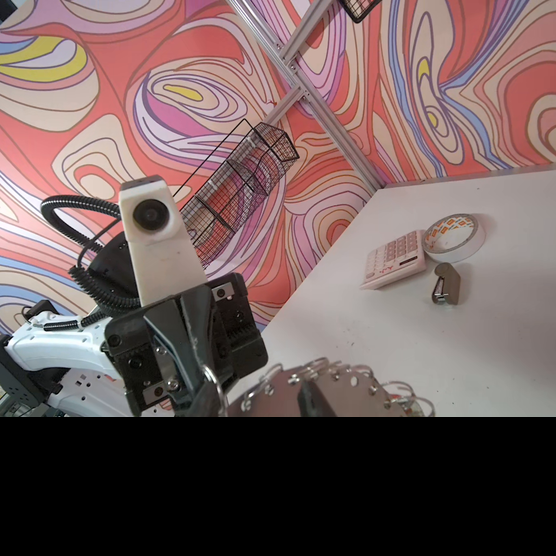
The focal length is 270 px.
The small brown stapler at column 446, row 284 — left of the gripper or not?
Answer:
nope
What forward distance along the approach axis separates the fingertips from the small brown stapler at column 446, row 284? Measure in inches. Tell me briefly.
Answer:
10.9 inches from the fingertips.
